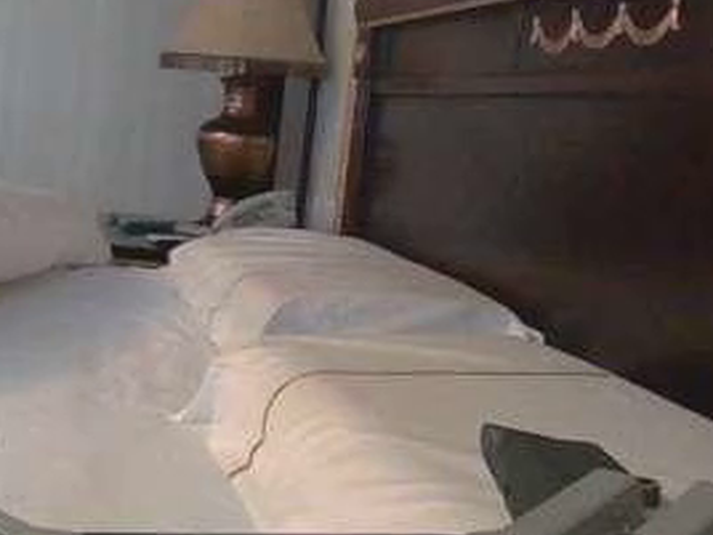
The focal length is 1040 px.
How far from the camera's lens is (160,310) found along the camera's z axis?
1.662 m

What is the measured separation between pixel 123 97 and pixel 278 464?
10.235 feet

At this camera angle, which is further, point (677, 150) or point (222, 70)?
point (222, 70)

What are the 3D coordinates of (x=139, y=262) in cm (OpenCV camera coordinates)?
(-44.0, -1.1, 208.3)

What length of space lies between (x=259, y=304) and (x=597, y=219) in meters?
0.436

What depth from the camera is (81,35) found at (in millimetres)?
3713

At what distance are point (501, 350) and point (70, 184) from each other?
116.47 inches

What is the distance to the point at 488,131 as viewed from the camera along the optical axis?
5.401ft

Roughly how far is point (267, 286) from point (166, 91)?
8.406 ft

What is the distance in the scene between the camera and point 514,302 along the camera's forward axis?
60.82 inches

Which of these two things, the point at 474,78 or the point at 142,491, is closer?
the point at 142,491

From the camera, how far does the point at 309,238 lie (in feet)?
6.379

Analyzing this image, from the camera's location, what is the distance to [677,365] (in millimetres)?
1172

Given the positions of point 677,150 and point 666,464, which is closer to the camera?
point 666,464

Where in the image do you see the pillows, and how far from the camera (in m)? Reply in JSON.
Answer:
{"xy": [333, 291], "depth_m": 1.407}

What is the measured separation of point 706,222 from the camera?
1.130 meters

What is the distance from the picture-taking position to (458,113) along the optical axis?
1.768m

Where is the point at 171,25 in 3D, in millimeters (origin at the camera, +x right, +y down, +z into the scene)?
(-691, -908, 3812)
